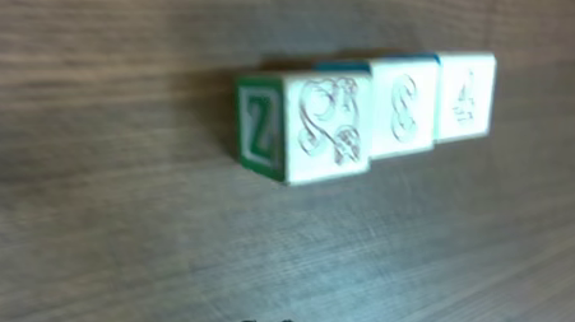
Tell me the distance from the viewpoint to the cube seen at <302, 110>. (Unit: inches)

It's about 4.4 in away.

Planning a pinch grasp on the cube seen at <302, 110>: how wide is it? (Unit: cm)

Best guess: 4.0 cm.

